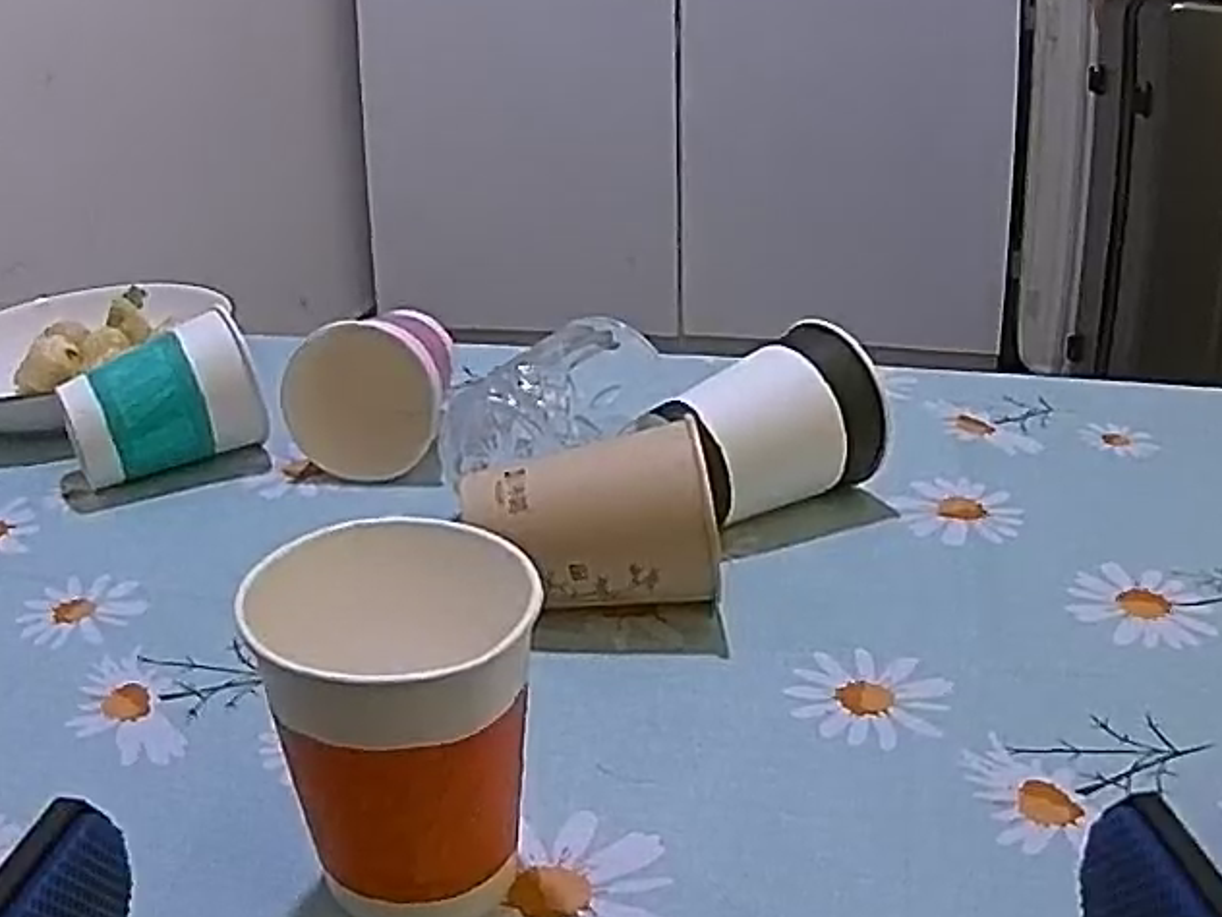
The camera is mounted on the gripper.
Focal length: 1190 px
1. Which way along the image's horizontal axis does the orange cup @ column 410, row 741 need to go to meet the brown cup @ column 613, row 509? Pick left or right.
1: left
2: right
2
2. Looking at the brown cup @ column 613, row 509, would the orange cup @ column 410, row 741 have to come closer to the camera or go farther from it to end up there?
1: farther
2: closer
1
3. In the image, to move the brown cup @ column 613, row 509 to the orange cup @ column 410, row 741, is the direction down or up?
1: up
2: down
2
